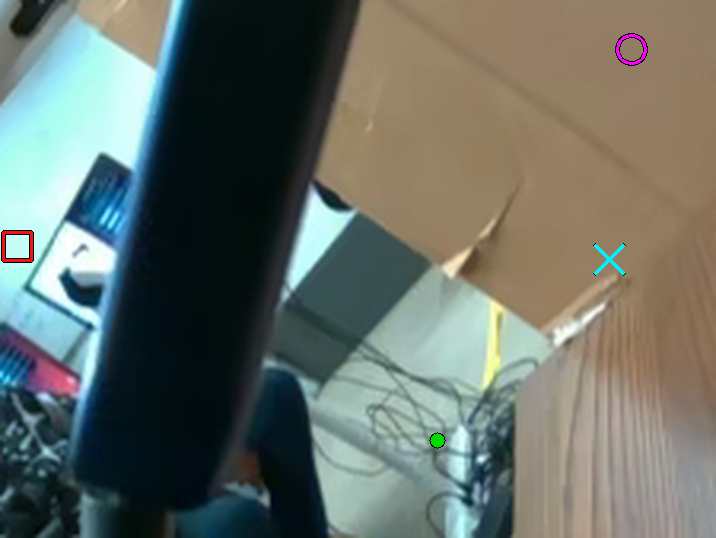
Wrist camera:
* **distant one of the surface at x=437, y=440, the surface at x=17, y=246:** The surface at x=17, y=246
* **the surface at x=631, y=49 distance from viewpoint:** 0.78 m
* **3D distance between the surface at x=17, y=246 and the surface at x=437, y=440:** 2.05 m
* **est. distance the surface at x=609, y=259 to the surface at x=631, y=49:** 0.17 m
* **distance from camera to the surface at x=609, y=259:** 0.87 m
